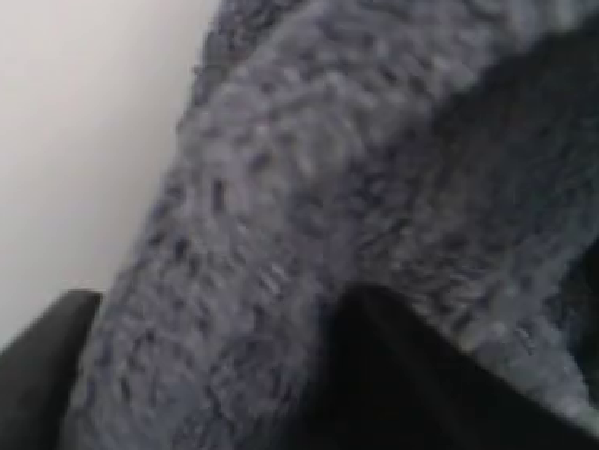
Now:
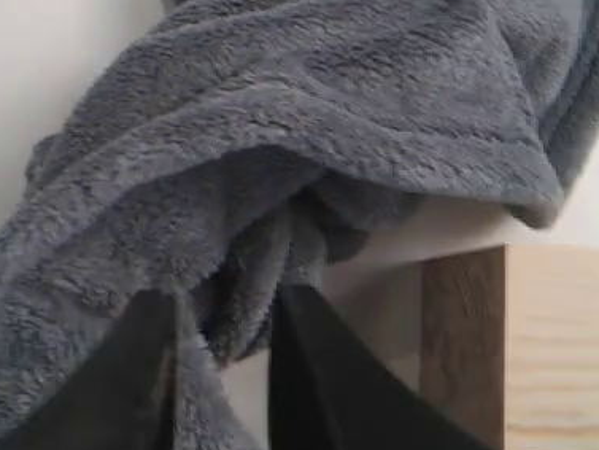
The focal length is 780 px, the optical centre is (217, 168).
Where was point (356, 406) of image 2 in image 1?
on the gripper
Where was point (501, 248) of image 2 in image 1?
out of view
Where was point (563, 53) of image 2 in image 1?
out of view
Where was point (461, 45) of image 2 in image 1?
out of view
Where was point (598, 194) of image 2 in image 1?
out of view
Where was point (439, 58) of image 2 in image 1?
out of view
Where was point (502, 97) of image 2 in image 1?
out of view
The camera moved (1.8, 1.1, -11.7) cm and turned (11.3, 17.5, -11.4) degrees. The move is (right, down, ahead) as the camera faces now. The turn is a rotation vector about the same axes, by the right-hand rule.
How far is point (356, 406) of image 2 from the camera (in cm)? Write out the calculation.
Same point in image 1: it moves with the camera, so can't triangulate
Depth ≈ 8.1 cm
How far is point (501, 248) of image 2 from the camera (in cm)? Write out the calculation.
Same point in image 1: out of view, so can't triangulate
Depth ≈ 22.5 cm
